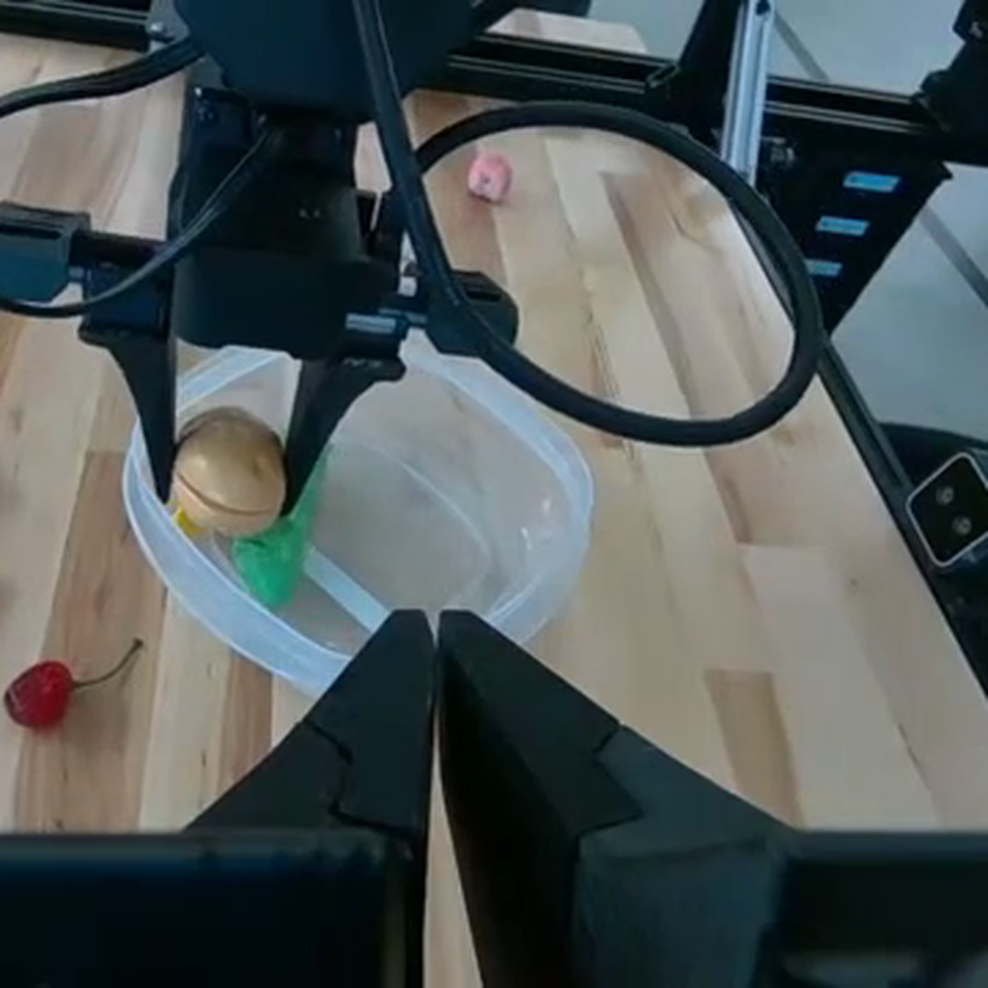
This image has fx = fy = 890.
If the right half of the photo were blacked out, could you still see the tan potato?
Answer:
yes
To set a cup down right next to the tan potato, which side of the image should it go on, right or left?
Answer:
left
